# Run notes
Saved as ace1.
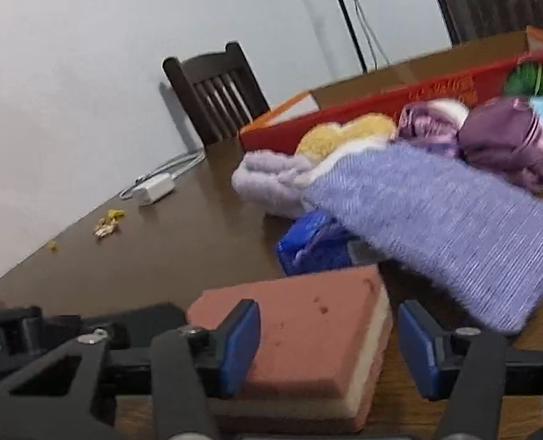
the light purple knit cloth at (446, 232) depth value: 7.7 inches
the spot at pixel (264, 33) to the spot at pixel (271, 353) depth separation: 58.9 inches
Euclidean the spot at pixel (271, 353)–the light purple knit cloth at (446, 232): 3.7 inches
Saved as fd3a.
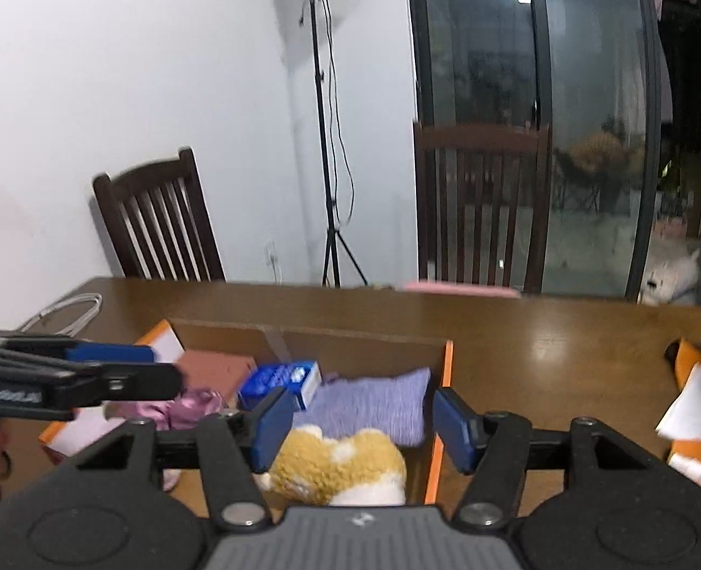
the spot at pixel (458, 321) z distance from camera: 20.7 inches
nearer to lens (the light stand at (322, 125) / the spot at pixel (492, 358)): The spot at pixel (492, 358)
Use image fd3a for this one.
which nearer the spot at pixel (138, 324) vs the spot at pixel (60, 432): The spot at pixel (60, 432)
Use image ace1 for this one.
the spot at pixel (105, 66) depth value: 38.2 inches
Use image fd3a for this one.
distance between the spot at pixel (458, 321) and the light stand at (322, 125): 53.9 inches
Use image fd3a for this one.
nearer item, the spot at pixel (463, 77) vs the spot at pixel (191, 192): The spot at pixel (191, 192)
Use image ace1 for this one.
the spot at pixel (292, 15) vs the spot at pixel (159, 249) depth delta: 57.0 inches
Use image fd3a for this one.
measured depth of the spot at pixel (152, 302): 26.7 inches
